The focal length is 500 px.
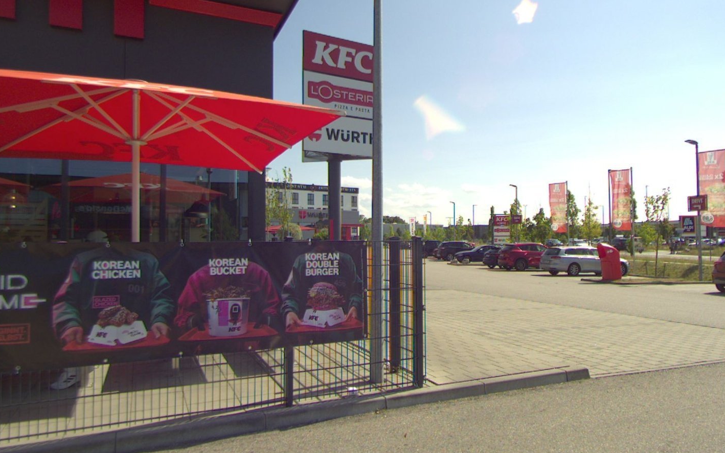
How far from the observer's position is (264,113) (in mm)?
6142

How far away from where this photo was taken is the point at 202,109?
6531 mm

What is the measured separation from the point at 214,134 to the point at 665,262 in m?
34.2

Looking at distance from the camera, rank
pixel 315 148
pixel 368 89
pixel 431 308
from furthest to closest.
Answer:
pixel 315 148 → pixel 431 308 → pixel 368 89

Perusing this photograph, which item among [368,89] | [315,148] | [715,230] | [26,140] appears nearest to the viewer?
[368,89]

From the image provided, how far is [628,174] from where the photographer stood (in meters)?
33.5

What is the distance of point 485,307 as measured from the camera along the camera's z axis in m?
10.3

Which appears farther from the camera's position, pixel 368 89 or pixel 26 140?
pixel 26 140

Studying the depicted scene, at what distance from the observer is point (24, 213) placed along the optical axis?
11976mm

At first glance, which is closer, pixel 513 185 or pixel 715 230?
pixel 513 185

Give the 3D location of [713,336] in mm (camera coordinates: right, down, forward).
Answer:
(5213, 1568, 7375)

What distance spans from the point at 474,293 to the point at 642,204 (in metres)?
21.7

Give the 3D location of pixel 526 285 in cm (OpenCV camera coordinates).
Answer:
(538, 184, 1642)

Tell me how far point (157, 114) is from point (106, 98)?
67cm

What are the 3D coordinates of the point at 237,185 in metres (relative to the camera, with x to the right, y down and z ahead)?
(-15.16, -4.78, 61.38)

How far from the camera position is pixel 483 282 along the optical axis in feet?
56.9

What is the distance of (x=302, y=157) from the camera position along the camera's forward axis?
166ft

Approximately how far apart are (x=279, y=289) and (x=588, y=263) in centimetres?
2438

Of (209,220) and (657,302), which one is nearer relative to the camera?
(657,302)

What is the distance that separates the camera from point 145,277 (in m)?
3.57

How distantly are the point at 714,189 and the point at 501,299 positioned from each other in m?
21.8

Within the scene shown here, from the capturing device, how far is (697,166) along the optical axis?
27.1 m

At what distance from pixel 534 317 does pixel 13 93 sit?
8213mm
